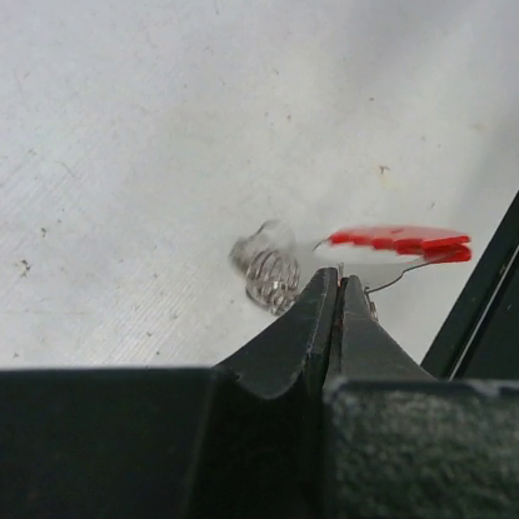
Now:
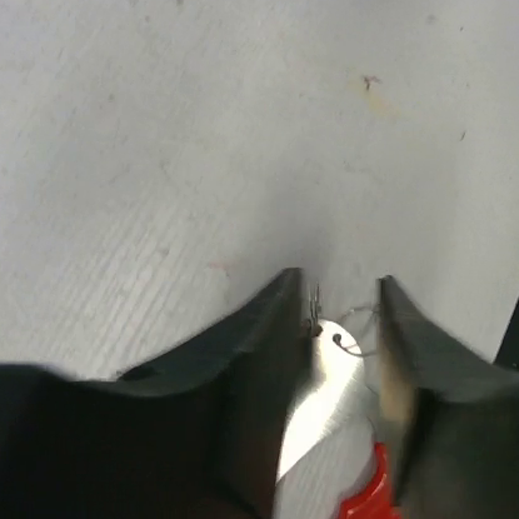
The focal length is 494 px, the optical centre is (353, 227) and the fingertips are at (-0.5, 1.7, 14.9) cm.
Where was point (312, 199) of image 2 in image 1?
[344, 228]
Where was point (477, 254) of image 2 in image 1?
[433, 275]
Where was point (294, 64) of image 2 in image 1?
[344, 155]
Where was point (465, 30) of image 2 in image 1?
[442, 147]
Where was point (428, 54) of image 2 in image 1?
[418, 157]
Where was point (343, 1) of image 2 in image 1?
[374, 125]
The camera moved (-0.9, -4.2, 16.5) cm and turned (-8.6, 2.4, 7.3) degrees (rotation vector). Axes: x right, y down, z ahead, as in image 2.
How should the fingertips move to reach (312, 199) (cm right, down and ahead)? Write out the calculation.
In image 1: (344, 228)
Lens distortion: small
With the camera's turn undone = (344, 228) rotated by (8.6, -2.4, -7.3) degrees = (319, 156)
Disparity in y = 156 - 199 = -43 px
Pixels from centre = 156 - 227 = -71 px
Depth = (focal length * move down - pixels from centre * move ahead) / disparity = (494 * (-4.2) - (-71) * 16.5) / (-43) = (-2074.8 - (-1171.5)) / (-43) = -903.3 / (-43) = 21.0 cm
Right of the camera = (x - centre x) * depth / focal length = (312 - 353) * 21.0 / 494 = -1.7 cm
Down from the camera = (y - centre y) * depth / focal length = (199 - 227) * 21.0 / 494 = -1.2 cm
From the fingertips = (right, down, depth) - fingertips = (-1.7, -1.2, 21.0) - (-0.5, 1.7, 14.9) = (-1.2, -2.9, 6.1) cm
Is that point where the fingertips would close? no
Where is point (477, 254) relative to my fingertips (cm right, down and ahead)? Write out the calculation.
In image 1: (433, 275)
Lens distortion: small
With the camera's turn undone = (433, 275) rotated by (8.6, -2.4, -7.3) degrees = (412, 192)
Disparity in x = 412 - 477 = -65 px
Pixels from centre = 412 - 353 = 59 px
Depth = (focal length * move right - pixels from centre * move ahead) / disparity = (494 * (-0.9) - 59 * 16.5) / (-65) = (-444.6 - 973.5) / (-65) = -1418.1 / (-65) = 21.8 cm
Right of the camera = (x - centre x) * depth / focal length = (477 - 353) * 21.8 / 494 = 5.5 cm
Down from the camera = (y - centre y) * depth / focal length = (254 - 227) * 21.8 / 494 = 1.2 cm
From the fingertips = (right, down, depth) - fingertips = (5.5, 1.2, 21.8) - (-0.5, 1.7, 14.9) = (6.0, -0.5, 6.9) cm
Is that point where the fingertips would close? no
